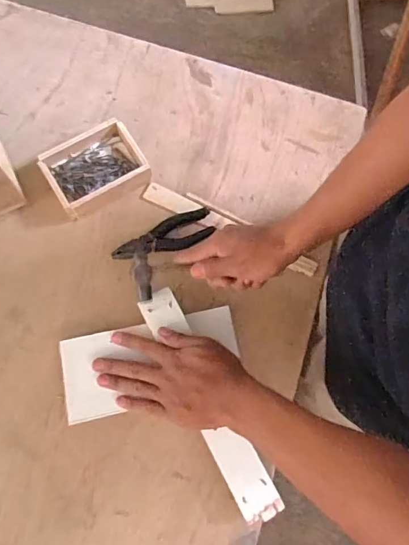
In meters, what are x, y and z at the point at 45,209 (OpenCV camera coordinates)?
(-0.229, -0.091, 0.649)

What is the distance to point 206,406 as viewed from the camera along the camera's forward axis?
52.2 cm

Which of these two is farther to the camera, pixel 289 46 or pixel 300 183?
pixel 289 46

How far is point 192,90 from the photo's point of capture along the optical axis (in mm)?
704

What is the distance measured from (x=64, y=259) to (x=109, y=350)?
0.149 meters

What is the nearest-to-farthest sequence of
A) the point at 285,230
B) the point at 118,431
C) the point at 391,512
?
the point at 391,512
the point at 285,230
the point at 118,431

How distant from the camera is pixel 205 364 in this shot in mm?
522

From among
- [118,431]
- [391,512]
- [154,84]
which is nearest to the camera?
[391,512]

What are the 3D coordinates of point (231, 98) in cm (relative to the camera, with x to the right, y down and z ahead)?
(4.3, -27.5, 70.3)

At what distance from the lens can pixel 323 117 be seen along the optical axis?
2.310 ft

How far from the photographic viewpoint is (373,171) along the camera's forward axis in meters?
0.466

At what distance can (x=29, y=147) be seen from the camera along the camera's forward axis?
675mm

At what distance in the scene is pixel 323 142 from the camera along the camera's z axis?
0.694 meters

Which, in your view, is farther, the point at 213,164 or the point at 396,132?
the point at 213,164

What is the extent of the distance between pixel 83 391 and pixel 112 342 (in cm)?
7.0

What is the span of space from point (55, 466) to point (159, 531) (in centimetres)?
14.8

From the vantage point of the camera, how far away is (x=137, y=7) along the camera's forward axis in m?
1.742

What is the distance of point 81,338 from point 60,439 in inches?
4.98

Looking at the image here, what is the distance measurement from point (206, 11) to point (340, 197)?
4.894ft

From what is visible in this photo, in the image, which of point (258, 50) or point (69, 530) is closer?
point (69, 530)

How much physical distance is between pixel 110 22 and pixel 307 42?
0.787m

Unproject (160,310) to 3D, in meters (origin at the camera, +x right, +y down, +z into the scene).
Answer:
(-0.056, 0.049, 0.576)

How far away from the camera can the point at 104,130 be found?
0.643 metres
